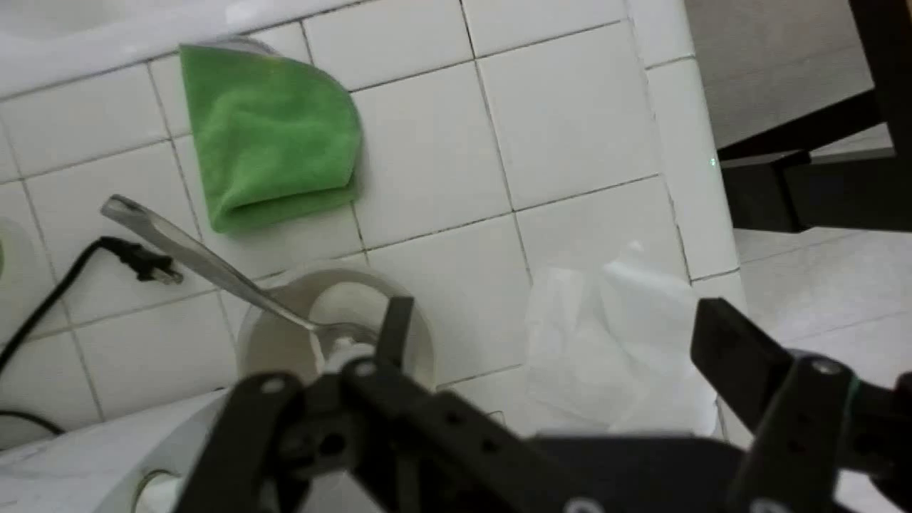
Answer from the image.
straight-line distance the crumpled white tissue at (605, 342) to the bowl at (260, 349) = 225 mm.
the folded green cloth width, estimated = 112 mm.
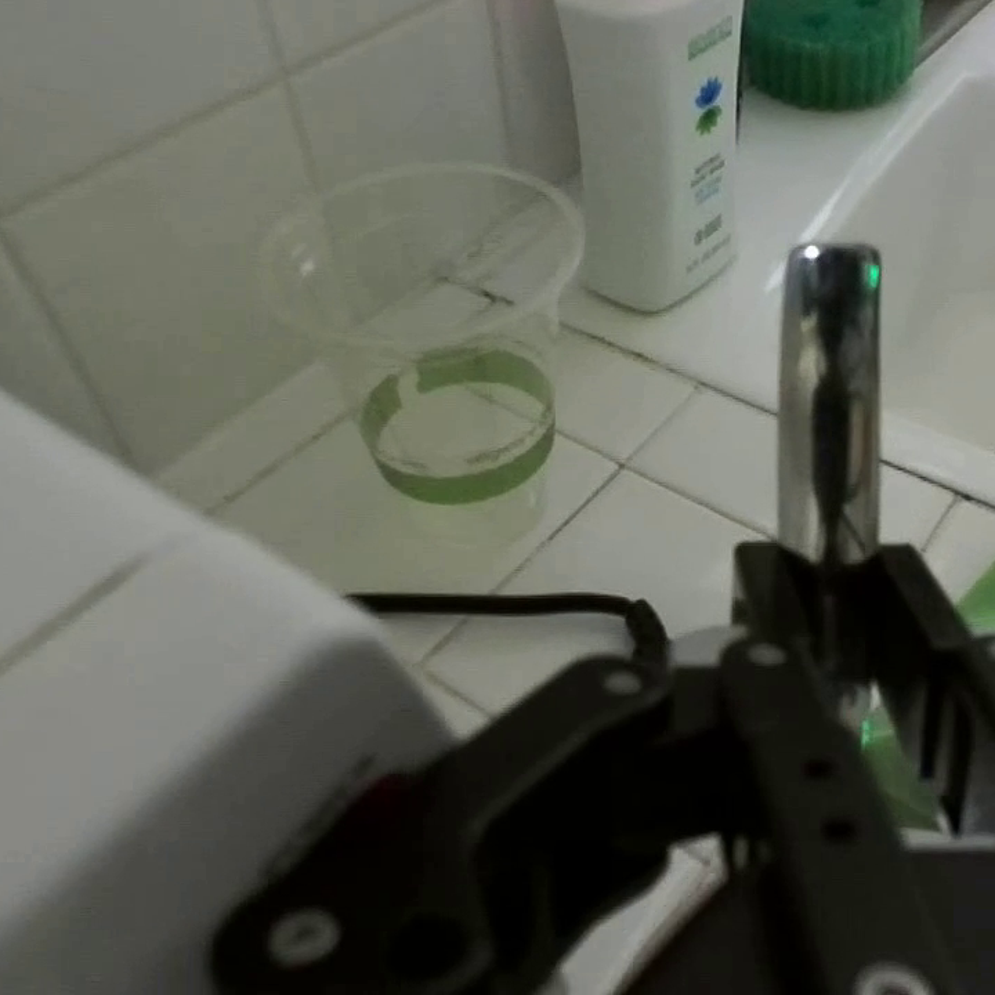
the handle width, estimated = 16 mm.
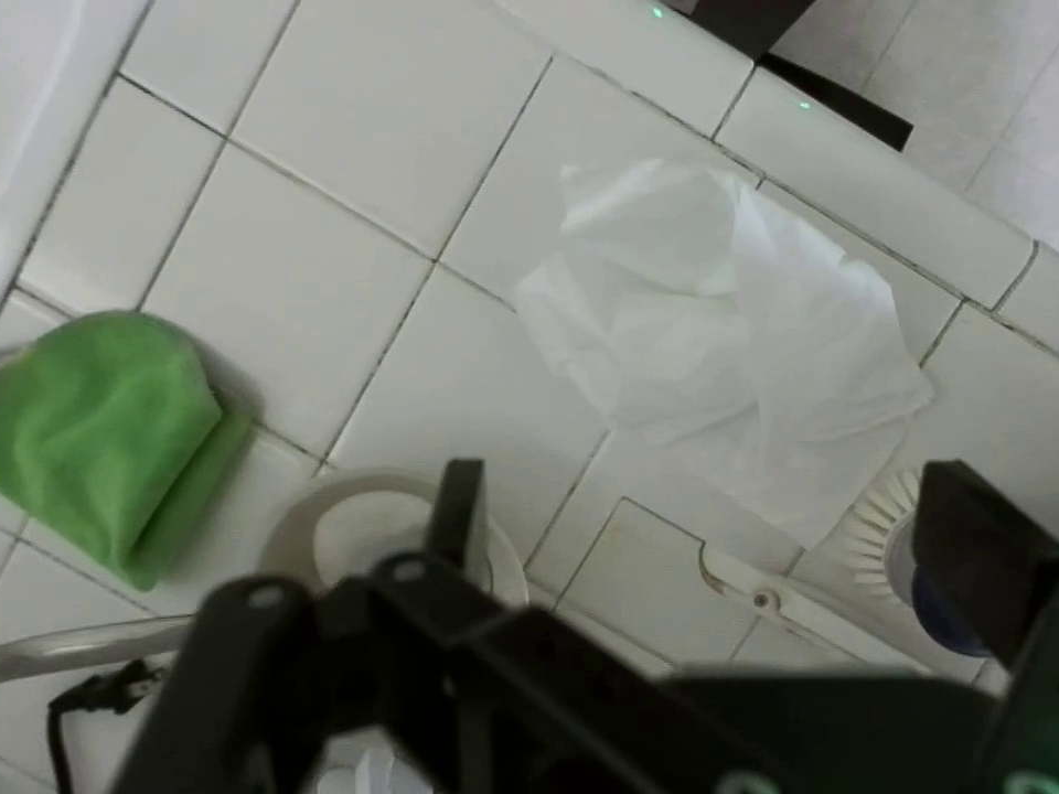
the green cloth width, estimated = 115 mm.
